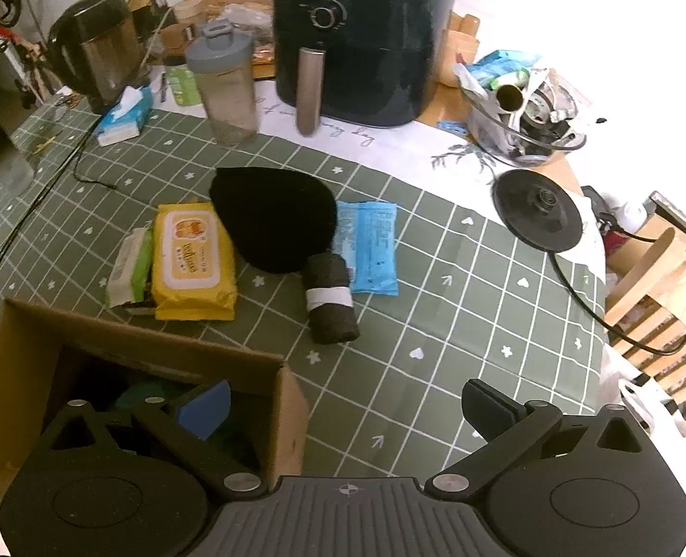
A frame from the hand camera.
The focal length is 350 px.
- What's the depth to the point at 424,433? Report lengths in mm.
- 318 millimeters
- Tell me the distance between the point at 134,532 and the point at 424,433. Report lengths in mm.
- 325 millimeters
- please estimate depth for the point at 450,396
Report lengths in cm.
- 33.7 centimeters
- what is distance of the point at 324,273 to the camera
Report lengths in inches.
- 14.0 inches
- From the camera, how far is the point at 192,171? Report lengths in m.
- 0.474 meters
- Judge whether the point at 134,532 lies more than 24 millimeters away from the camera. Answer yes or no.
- yes
